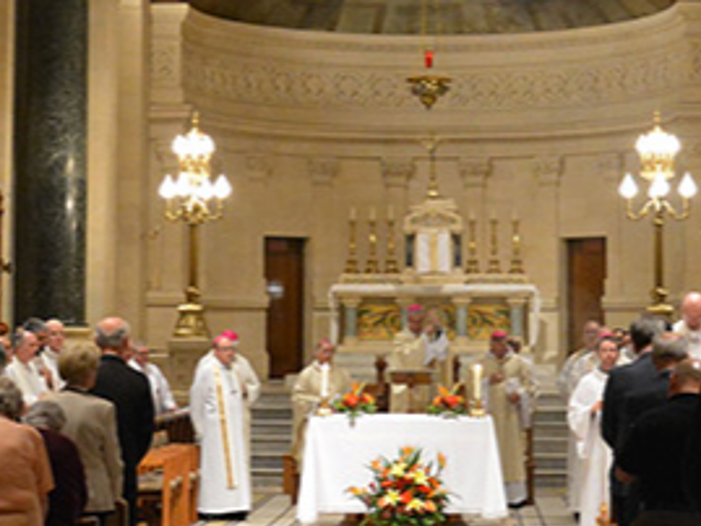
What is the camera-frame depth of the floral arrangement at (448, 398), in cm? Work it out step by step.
Edge pixels: (428, 406), (467, 406)
True span parallel to the image plane ≈ 32.6 cm
Span in pixels = 467 − 428 = 39 px
Focal length ≈ 1440 px
Depth = focal length × true span / span in pixels = 1440 × 32.6 / 39 = 1203.7 cm
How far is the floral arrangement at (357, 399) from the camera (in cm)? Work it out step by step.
Edge pixels: (331, 402), (376, 402)
True span parallel to the image plane ≈ 37.1 cm
Span in pixels = 376 − 331 = 45 px
Depth = focal length × true span / span in pixels = 1440 × 37.1 / 45 = 1187.2 cm
